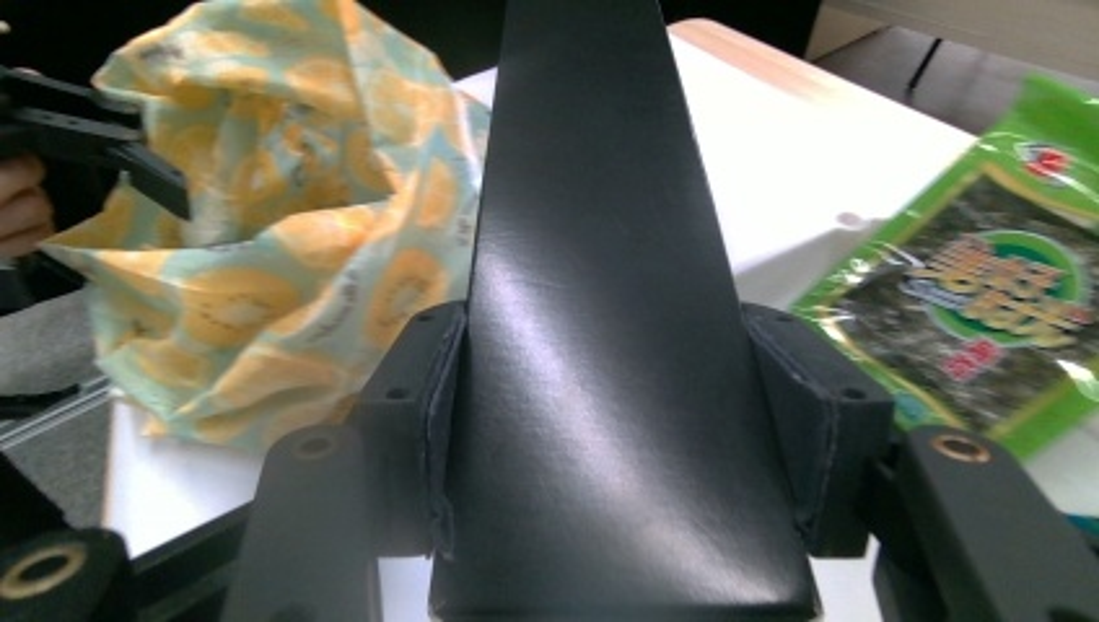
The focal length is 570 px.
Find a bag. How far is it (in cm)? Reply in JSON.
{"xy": [283, 234], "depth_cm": 23.1}
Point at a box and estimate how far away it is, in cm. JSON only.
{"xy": [584, 260], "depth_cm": 11.1}
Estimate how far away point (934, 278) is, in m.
0.243
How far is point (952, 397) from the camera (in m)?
0.221
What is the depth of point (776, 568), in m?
0.071
